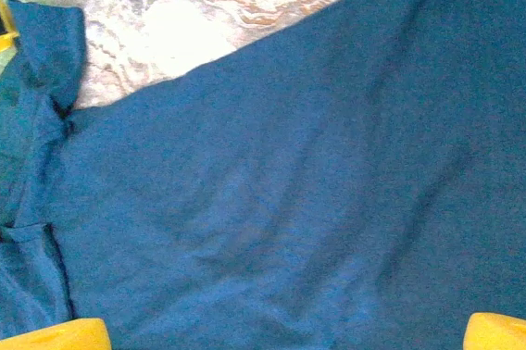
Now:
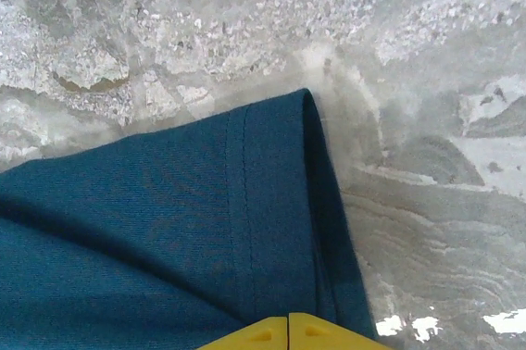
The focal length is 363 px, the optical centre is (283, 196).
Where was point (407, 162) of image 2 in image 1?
out of view
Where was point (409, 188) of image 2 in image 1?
out of view
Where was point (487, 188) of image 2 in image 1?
out of view
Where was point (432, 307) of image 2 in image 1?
out of view
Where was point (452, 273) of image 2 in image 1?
out of view
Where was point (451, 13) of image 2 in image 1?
out of view
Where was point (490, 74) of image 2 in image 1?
out of view
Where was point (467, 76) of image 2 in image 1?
out of view
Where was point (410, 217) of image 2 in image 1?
out of view
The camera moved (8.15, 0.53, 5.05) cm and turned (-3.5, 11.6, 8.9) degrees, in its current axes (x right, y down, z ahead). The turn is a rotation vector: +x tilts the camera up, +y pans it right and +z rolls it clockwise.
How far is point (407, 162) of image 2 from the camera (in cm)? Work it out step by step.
In image 1: out of view, so can't triangulate
Depth ≈ 11.5 cm
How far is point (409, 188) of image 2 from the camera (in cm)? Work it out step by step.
In image 1: out of view, so can't triangulate
Depth ≈ 11.6 cm
